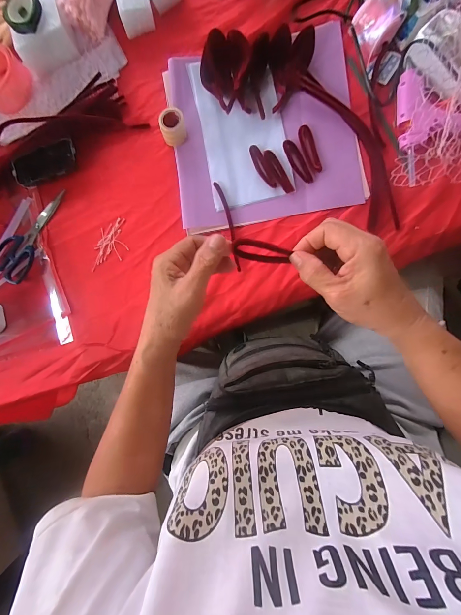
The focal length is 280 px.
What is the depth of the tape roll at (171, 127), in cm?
42.5
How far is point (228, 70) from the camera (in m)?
0.390
